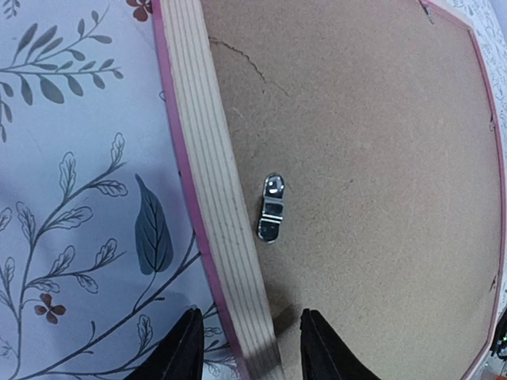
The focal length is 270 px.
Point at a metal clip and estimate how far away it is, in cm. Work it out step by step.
Location: (272, 217)
Edge pixels: (267, 241), (277, 174)
Size in the image = √((277 - 267)² + (241 - 174)²) = 68 px
True size ≈ 2.4 cm
Distance from the camera = focal length × true size / size in the image = 270 × 2.4 / 68 = 9.5 cm
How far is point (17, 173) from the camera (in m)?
0.070
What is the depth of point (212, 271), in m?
0.091
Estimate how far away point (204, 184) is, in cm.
7.8
